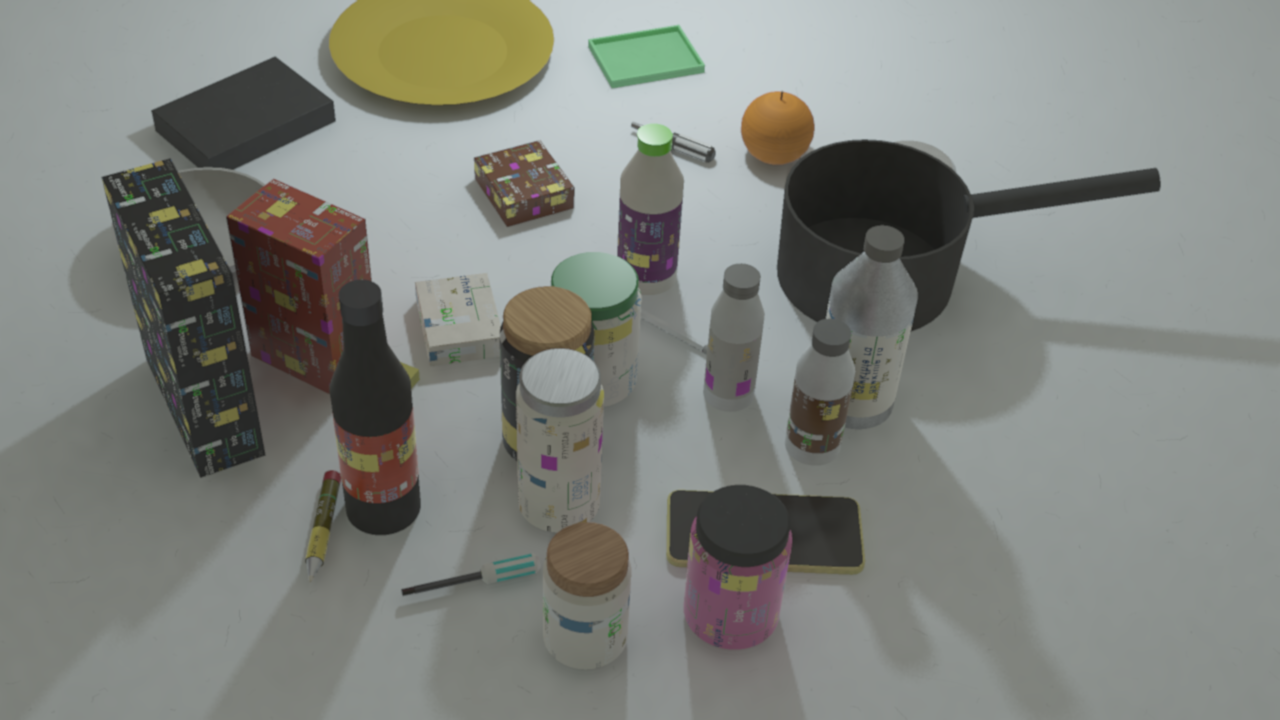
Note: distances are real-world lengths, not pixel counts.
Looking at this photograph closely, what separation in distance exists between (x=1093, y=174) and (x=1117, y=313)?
0.681 ft

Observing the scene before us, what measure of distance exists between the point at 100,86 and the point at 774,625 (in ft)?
3.09

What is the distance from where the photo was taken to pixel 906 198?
153.3cm

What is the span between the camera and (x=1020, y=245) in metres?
1.55

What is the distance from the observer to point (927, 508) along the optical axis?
1.31 meters

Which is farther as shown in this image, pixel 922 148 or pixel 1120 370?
pixel 922 148

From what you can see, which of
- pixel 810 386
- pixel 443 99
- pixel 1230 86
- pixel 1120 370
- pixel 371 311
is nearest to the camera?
pixel 371 311

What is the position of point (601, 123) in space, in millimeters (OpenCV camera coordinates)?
(-40, -244, 1661)

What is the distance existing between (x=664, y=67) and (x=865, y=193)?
1.015 feet

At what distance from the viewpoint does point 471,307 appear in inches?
56.00

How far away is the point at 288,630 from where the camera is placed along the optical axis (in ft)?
3.94

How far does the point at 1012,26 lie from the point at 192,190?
0.92 metres

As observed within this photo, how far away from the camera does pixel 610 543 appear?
44.91 inches

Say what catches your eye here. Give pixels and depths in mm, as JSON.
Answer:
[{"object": "bottle", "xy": [734, 340], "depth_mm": 1319}, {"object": "tray", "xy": [646, 56], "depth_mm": 1745}]

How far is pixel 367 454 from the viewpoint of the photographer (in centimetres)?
120.0

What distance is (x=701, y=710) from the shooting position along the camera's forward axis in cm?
116.7

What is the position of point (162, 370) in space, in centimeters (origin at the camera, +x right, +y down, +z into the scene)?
(-38.5, 0.8, 129.9)

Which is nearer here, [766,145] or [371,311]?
[371,311]
